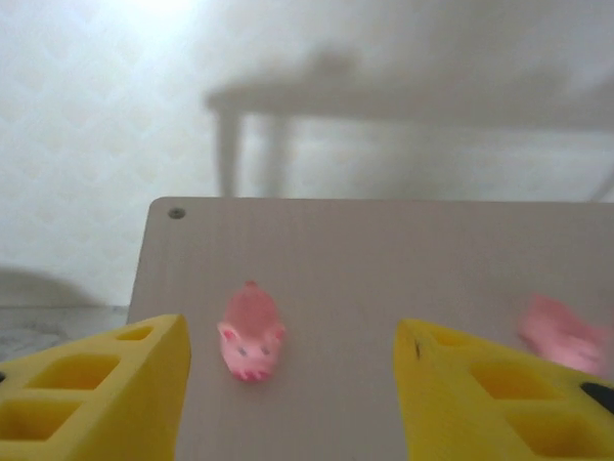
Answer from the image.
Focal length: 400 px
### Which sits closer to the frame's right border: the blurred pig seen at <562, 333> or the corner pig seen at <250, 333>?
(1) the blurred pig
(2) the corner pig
(1) the blurred pig

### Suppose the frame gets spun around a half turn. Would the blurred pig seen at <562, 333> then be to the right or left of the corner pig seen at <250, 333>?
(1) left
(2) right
(1) left

